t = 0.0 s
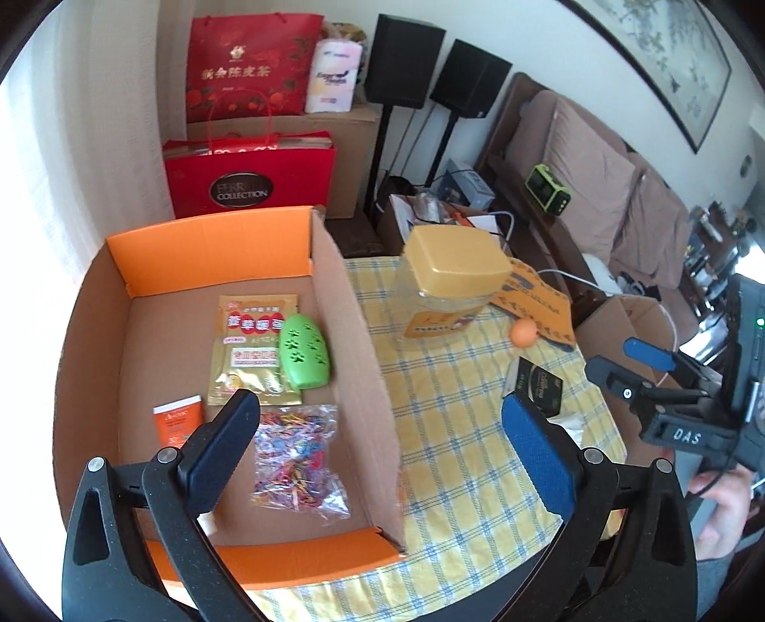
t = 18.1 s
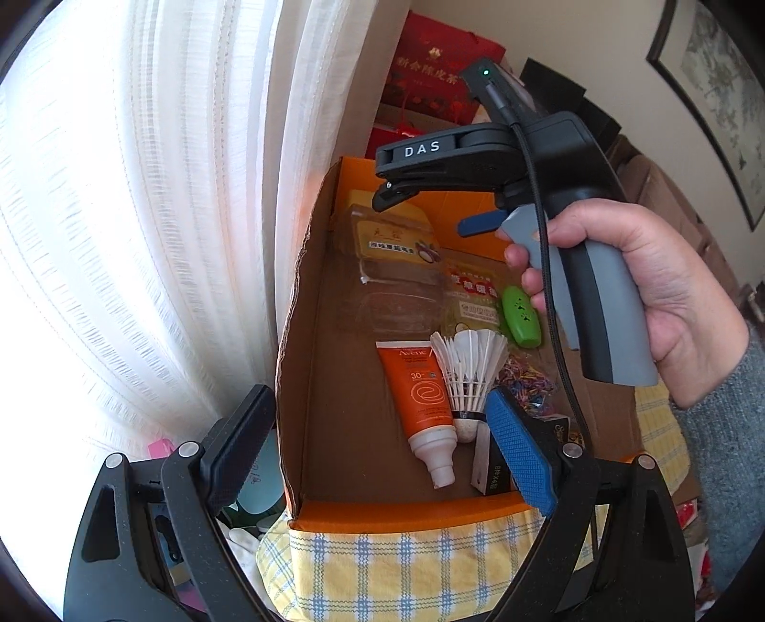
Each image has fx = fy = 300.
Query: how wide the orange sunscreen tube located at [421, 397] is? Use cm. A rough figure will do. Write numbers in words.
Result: Four centimetres.
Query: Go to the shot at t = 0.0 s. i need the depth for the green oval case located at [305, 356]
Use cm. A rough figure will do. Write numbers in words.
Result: Twenty-five centimetres.
